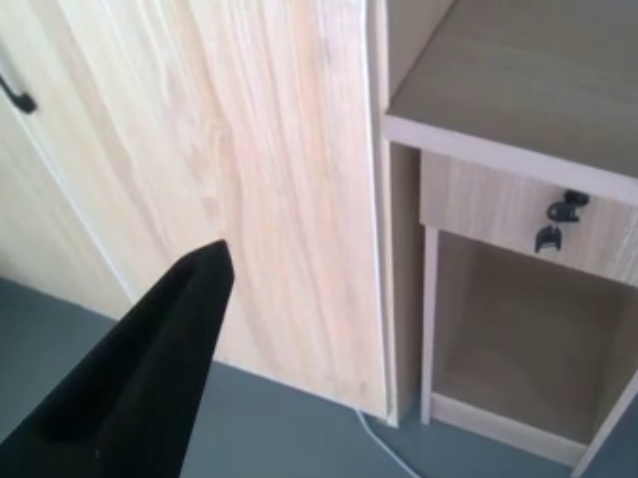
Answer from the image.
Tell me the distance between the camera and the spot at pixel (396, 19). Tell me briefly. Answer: Approximately 51.0 centimetres.
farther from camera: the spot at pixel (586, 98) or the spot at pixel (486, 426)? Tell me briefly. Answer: The spot at pixel (486, 426) is farther.
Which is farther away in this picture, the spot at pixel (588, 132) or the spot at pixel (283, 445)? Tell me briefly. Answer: I'd go with the spot at pixel (283, 445).
